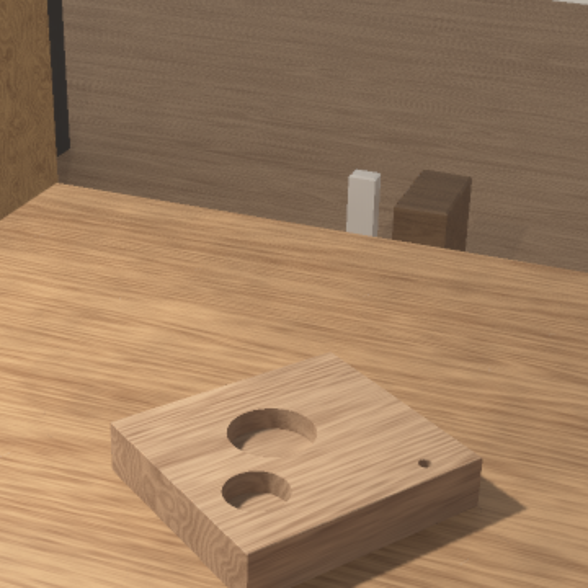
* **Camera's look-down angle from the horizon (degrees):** 26°
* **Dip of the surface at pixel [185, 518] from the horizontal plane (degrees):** 90°
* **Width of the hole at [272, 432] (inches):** 2.1 inches
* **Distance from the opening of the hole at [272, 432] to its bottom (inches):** 0.6 inches
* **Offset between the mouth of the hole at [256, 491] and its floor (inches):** 0.6 inches
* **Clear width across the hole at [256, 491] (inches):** 1.5 inches
